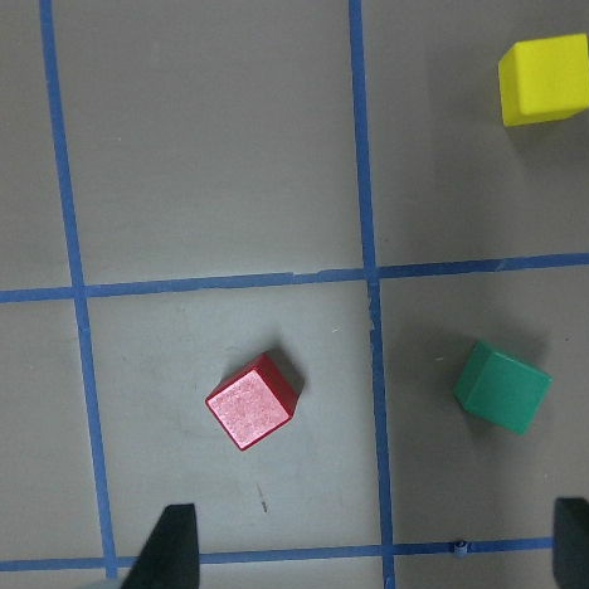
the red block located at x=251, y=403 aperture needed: 6.1 centimeters.
